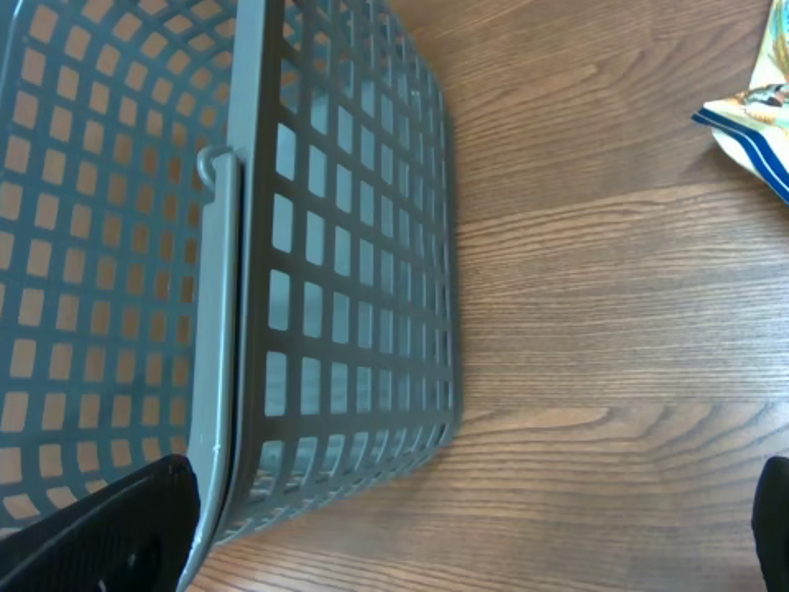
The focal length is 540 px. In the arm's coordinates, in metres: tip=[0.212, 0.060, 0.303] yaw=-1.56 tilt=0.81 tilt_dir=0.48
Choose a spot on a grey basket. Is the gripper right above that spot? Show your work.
Grey basket: pixel (306, 375)
Where the gripper would land: (659, 445)
Offset right in the image ≈ -0.127 m
Offset up in the image ≈ 0.032 m
Image right, in the arm's axes = (cos(yaw), sin(yaw)) = (cos(-1.56), sin(-1.56)) = (0.011, -1.000)
Image up, in the arm's axes = (-sin(yaw), cos(yaw)) = (1.000, 0.011)
Move = offset right · image right + offset up · image up = -0.127 · (0.011, -1.000) + 0.032 · (1.000, 0.011) = (0.031, 0.127) m
Target = tip + move = (0.212, 0.060) + (0.031, 0.127) = (0.243, 0.187) m
Length of the move = √(0.031² + 0.127²) = 0.131 m
Lined up (within 0.02 m)? 0.131 ≥ 0.02, so no
